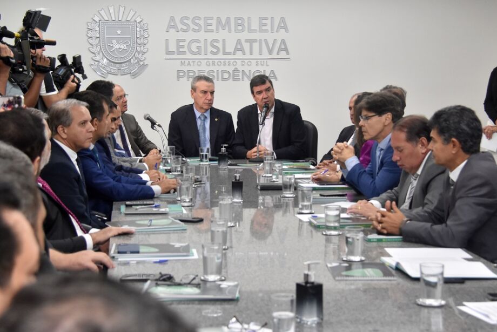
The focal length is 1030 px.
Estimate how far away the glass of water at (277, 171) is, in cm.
631.8
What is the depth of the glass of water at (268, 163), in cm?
622.9
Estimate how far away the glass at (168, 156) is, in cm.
698.3
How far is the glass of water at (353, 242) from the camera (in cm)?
371.5
